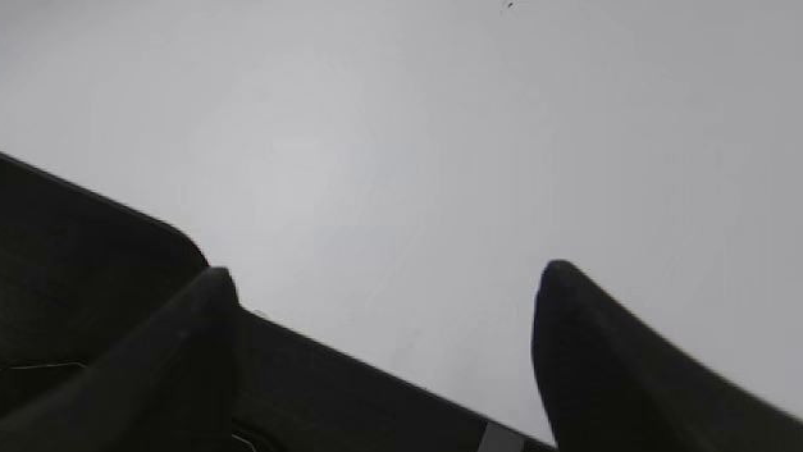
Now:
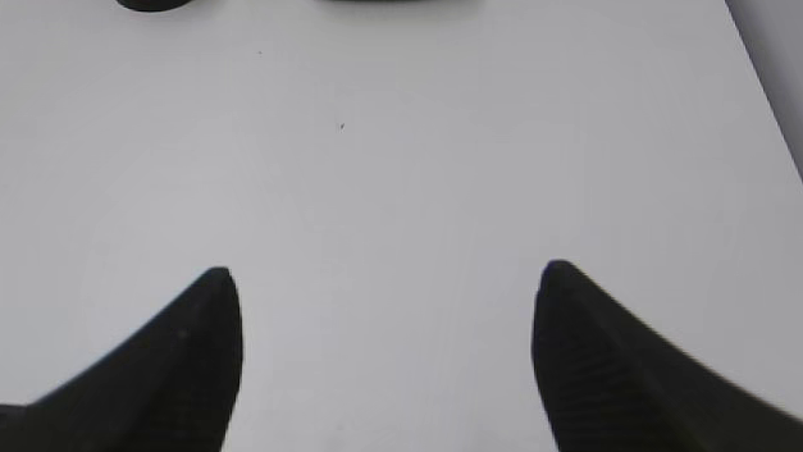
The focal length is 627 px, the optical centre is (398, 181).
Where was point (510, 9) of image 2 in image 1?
out of view
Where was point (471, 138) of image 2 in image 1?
[653, 66]
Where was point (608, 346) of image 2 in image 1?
on the gripper
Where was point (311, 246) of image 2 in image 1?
[437, 135]
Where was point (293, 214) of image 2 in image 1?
[428, 92]
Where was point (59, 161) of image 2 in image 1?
out of view
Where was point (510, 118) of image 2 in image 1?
[707, 54]
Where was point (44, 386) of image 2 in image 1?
[145, 189]
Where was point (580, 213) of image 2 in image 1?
[749, 195]
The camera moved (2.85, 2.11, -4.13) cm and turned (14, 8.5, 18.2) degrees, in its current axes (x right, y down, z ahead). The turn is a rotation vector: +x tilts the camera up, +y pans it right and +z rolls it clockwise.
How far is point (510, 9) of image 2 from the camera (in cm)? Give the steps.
In image 1: out of view, so can't triangulate
Estimated depth ≈ 53.6 cm
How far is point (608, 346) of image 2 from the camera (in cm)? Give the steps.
In image 1: it moves with the camera, so can't triangulate
Estimated depth ≈ 8.9 cm
